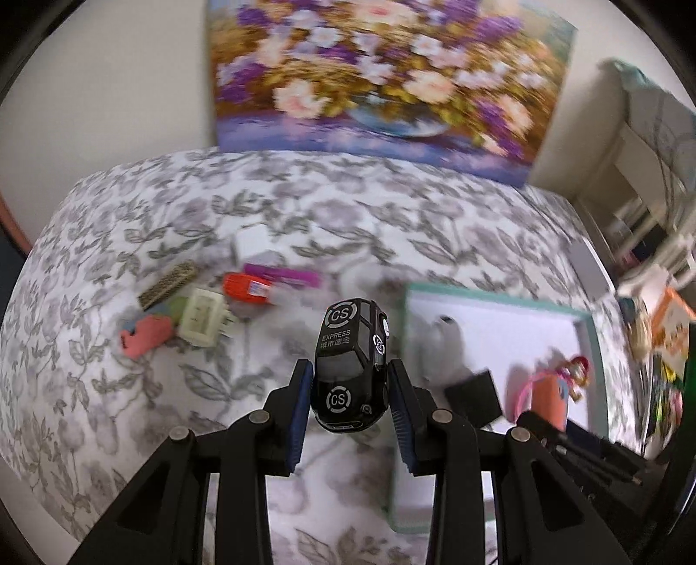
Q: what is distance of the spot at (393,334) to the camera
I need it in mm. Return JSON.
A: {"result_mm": 260}
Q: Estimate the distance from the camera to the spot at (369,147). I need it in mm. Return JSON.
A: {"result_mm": 397}
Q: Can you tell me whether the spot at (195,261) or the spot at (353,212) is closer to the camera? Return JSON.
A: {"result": "spot at (195,261)"}
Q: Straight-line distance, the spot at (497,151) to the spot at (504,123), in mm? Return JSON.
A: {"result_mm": 57}
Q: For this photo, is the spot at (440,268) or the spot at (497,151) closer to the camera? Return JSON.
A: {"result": "spot at (440,268)"}
